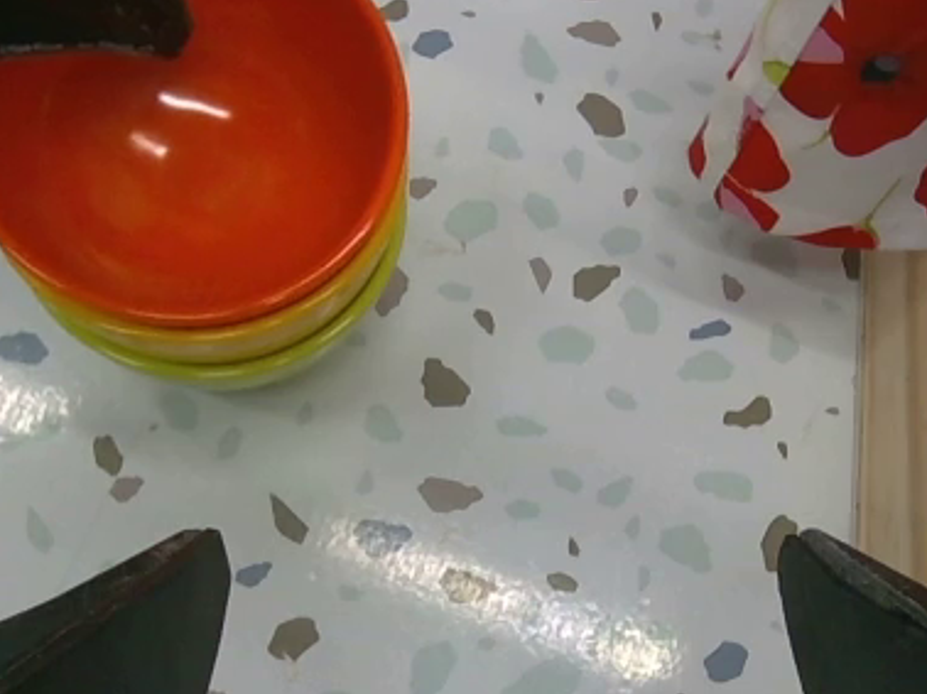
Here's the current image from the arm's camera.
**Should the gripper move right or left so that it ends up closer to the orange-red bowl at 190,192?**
left

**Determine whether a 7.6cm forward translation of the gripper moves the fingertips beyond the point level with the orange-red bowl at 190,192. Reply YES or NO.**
NO

